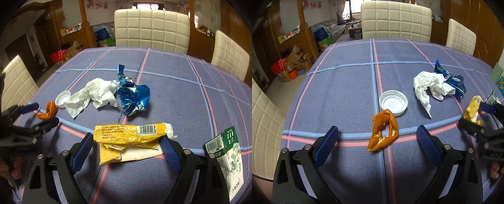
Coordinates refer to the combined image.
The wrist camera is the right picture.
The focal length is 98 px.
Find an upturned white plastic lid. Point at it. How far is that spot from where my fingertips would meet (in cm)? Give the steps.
Where the fingertips would meet: at (377, 126), depth ≈ 13.1 cm
Upturned white plastic lid: at (393, 103), depth ≈ 13.3 cm
Forward = object depth - fingertip depth = 13.3 - 13.1 = 0.2 cm
Right of the fingertips ≈ 2.2 cm
Down from the fingertips ≈ -3.2 cm
Total distance = √(forward² + right² + down²) = √(0.2² + 2.2² + (-3.2)²) = 3.9 cm
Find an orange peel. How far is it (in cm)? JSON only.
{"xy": [384, 131], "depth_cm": 11.7}
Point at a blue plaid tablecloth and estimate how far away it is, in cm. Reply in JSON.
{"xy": [349, 87], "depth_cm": 16.4}
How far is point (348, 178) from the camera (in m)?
0.080
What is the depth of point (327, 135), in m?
0.086
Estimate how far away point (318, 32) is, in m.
1.571
